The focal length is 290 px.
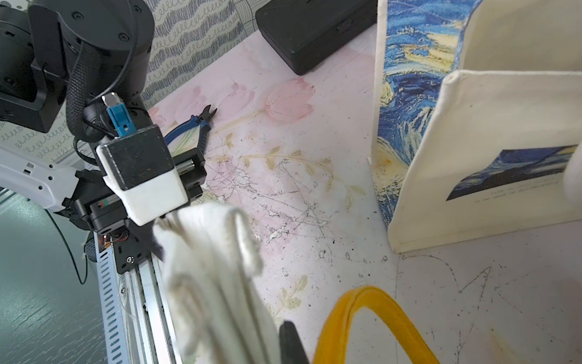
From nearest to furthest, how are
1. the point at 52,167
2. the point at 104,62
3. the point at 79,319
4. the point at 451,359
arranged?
the point at 104,62 → the point at 451,359 → the point at 52,167 → the point at 79,319

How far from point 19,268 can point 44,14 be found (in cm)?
67.6

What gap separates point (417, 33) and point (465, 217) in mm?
255

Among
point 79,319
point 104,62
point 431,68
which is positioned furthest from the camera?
point 79,319

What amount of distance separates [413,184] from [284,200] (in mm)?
250

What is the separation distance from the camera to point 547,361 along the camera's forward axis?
0.342m

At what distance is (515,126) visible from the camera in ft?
0.694

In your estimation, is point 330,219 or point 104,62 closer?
point 104,62

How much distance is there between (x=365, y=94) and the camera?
547 mm

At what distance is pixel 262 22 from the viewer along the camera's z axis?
2.051ft

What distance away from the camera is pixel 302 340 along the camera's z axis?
1.320 ft

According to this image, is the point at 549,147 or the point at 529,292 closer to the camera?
the point at 549,147

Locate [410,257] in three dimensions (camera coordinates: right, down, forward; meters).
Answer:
(0.162, 0.097, 0.416)

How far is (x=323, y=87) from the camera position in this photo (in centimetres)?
57.9

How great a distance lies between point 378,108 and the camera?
1.195 feet

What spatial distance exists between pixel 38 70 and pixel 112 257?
433 millimetres

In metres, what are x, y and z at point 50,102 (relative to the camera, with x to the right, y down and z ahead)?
(-0.199, -0.061, 0.216)

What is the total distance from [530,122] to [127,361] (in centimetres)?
57.8

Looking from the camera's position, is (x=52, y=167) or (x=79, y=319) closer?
(x=52, y=167)

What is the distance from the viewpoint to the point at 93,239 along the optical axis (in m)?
0.562

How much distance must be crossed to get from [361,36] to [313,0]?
4.77 inches

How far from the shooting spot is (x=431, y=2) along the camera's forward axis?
0.737ft

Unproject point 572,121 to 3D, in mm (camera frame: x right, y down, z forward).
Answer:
(181, -37, 205)
